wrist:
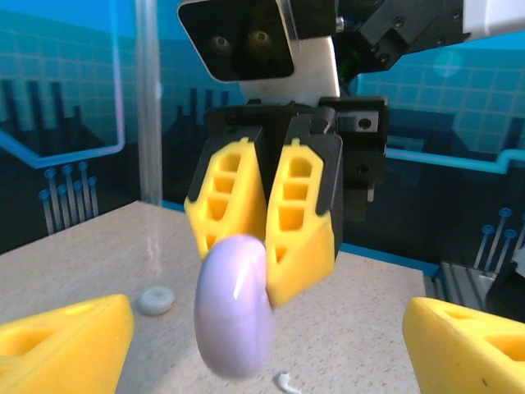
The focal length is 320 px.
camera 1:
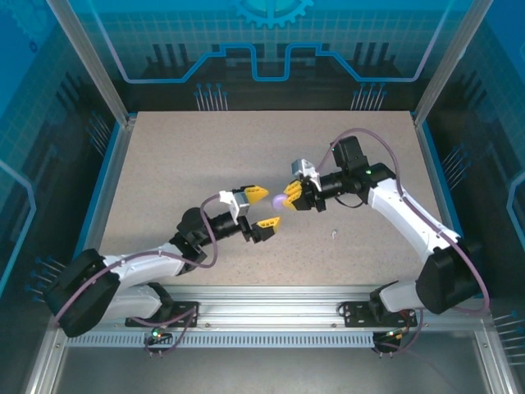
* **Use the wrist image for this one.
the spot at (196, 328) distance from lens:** 0.098 metres
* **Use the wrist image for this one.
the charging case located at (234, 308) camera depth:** 0.095 metres
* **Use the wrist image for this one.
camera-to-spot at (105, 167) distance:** 0.745 metres
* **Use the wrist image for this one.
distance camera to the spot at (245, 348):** 0.097 metres
